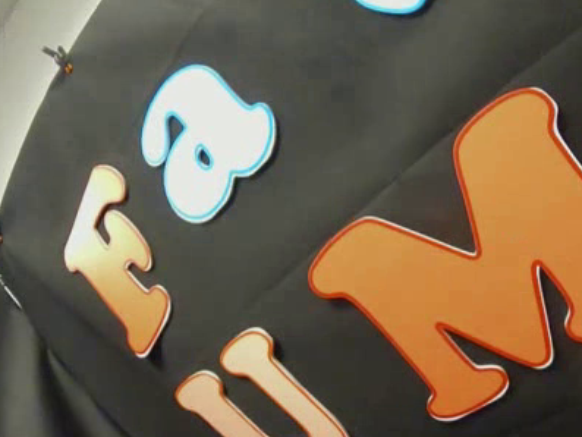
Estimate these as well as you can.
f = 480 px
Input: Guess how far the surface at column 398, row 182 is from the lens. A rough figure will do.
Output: The camera is 54 centimeters from the surface at column 398, row 182.
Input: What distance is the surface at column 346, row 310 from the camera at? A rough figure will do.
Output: Maybe 58 centimeters.
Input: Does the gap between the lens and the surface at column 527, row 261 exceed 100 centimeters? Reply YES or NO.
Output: NO
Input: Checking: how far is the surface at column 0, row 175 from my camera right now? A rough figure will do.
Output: It's about 103 centimeters away.
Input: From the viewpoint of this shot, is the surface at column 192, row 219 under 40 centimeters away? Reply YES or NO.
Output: NO
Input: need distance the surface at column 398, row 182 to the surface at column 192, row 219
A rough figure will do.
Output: I get 32 centimeters.
